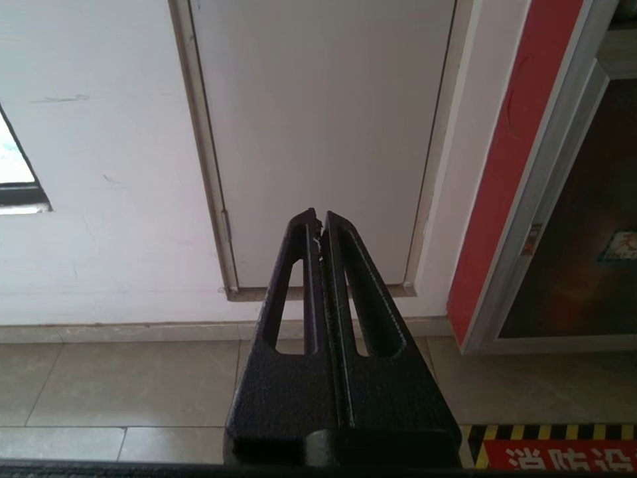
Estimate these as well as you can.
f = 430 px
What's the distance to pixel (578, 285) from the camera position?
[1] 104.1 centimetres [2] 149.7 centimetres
[1] 104.1 centimetres

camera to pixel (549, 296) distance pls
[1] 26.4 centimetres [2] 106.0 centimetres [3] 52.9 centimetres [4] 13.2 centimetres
[2] 106.0 centimetres

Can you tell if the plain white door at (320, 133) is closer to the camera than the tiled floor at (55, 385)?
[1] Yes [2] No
[1] Yes

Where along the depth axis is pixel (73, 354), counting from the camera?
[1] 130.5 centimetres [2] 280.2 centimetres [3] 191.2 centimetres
[1] 130.5 centimetres

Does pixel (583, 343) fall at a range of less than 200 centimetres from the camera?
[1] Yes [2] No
[1] Yes

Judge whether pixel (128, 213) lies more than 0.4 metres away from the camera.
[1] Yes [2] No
[1] Yes

